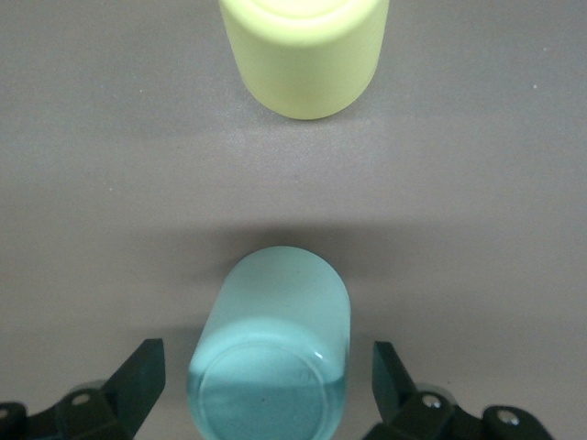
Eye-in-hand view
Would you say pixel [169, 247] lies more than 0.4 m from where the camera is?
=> no
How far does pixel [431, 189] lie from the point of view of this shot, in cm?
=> Maybe 19.1 cm.
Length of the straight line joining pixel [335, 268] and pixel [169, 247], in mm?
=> Approximately 95 mm.
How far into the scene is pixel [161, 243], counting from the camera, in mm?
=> Depth: 202 mm.
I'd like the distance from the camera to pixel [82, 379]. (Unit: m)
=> Somewhere near 0.214 m.
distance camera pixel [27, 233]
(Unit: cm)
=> I'd estimate 20.5 cm.
